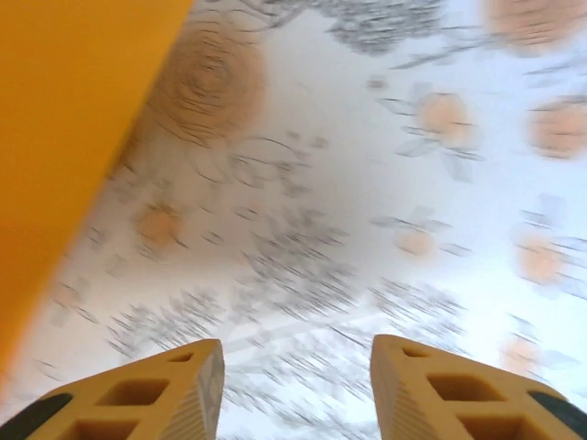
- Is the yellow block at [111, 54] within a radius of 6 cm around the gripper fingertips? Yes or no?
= No.
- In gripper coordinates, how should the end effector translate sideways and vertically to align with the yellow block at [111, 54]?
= 5.7 cm left, then 7.1 cm up.
